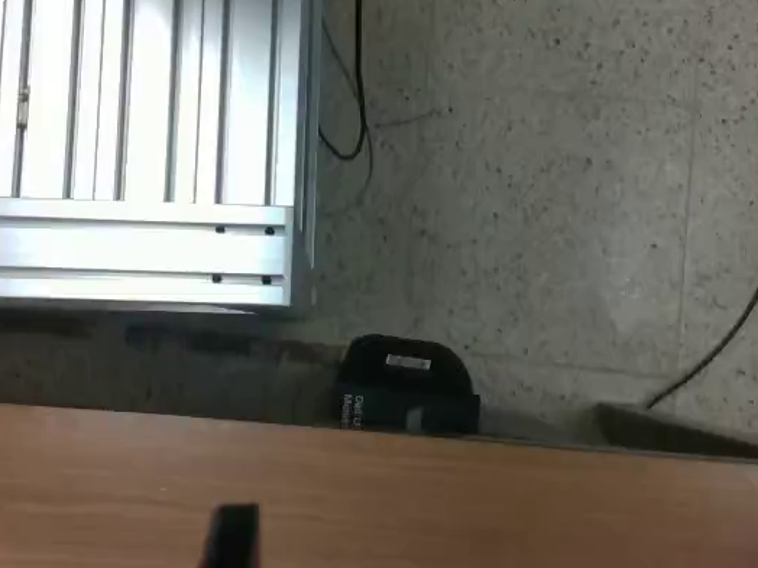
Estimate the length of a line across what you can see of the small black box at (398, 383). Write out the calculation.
Actual size ≈ 14.1 cm
Edge pixels: (337, 379), (474, 389)
Apparent size = √((474 - 337)² + (389 - 379)²) = 137 px
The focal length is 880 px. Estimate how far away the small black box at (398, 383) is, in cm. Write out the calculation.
Depth = focal length × actual size / apparent size = 880 × 14.1 / 137 = 90.6 cm
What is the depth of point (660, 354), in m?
1.318
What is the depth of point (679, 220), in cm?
133.9
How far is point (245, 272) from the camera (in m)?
0.573
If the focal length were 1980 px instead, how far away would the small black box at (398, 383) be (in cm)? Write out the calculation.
Depth = focal length × actual size / apparent size = 1980 × 14.1 / 137 = 203.8 cm
